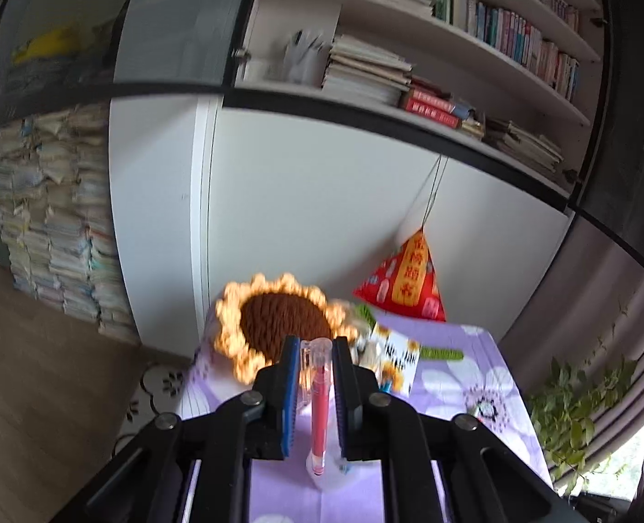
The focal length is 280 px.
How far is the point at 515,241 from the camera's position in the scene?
2.261 ft

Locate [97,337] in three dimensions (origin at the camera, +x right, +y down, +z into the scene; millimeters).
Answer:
(-899, 292, 829)

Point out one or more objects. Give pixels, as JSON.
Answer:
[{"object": "red pen", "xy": [319, 414]}]

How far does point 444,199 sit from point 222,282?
621mm

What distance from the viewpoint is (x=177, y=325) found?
754 millimetres

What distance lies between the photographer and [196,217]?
0.60 metres

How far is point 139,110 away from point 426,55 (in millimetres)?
845

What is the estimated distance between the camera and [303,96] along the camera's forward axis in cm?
52.3

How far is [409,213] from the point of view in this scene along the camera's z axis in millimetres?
648

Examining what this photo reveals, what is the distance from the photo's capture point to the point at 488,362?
47.5 cm

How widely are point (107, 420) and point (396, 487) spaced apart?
1.00 meters

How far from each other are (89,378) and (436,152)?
1287mm

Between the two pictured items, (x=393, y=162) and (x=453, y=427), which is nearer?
(x=453, y=427)

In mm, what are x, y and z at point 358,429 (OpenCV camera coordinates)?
(11, 48, 70)

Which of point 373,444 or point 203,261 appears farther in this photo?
point 203,261

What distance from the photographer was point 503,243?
2.273ft

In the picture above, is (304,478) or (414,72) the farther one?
(414,72)

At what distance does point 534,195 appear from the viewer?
2.059ft
